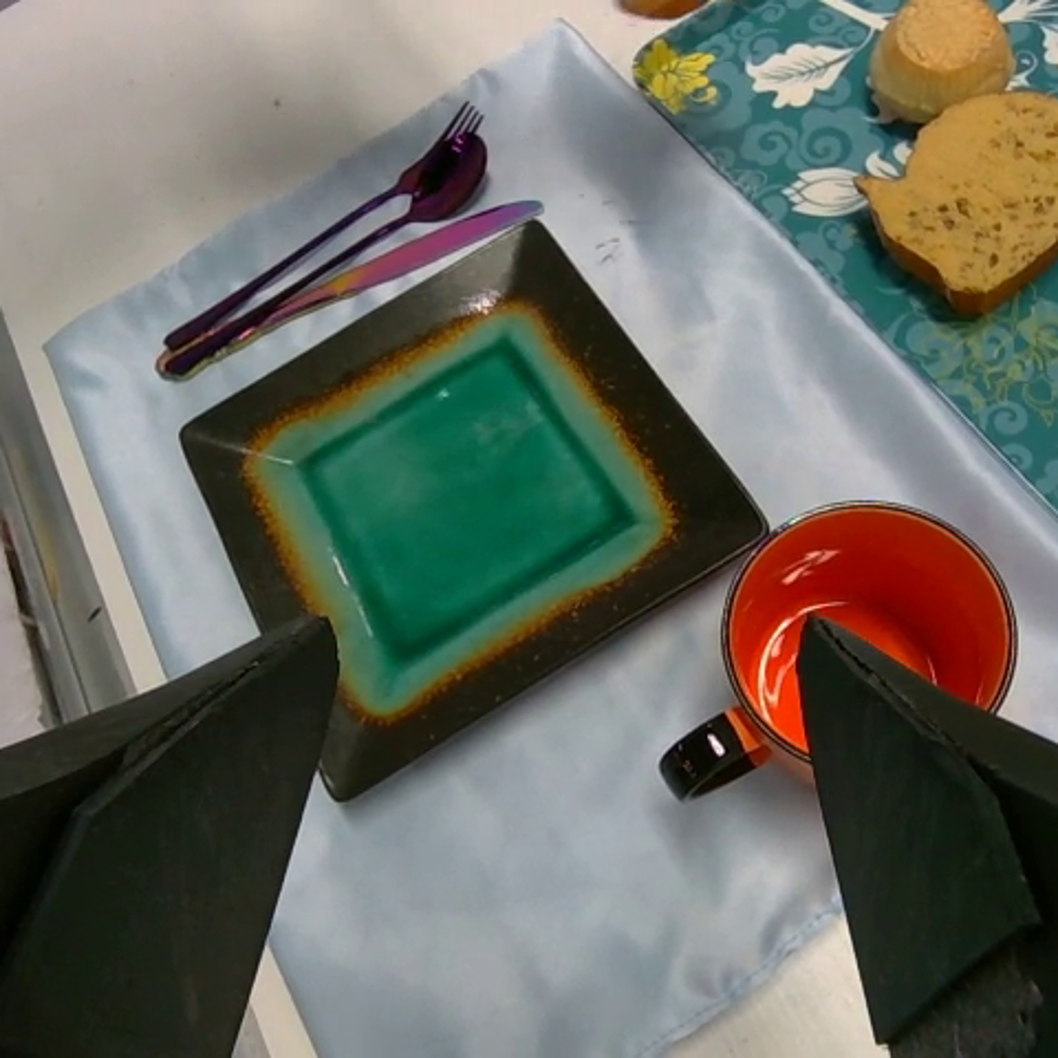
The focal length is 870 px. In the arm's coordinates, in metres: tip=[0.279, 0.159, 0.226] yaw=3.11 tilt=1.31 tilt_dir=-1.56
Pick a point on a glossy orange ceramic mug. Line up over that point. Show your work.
Glossy orange ceramic mug: pixel (882, 571)
Spot straight below the gripper: (670, 801)
Gap right in the picture ≈ 0.083 m
Gap up in the picture ≈ 0.073 m
Picture right, in the arm's axes = (cos(yaw), sin(yaw)) = (cos(3.11), sin(3.11)) = (-1.000, 0.032)
Picture up, in the arm's axes = (-sin(yaw), cos(yaw)) = (-0.032, -1.000)
Move = gap right × picture right + gap up × picture up = 0.083 × (-1.000, 0.032) + 0.073 × (-0.032, -1.000) = (-0.085, -0.070) m
Goal = tip + move = (0.279, 0.159) + (-0.085, -0.070) = (0.194, 0.089) m
Distance to move = √((-0.085)² + (-0.070)²) = 0.110 m
Lined up before the move (within 0.02 m)? 0.110 ≥ 0.02, so no
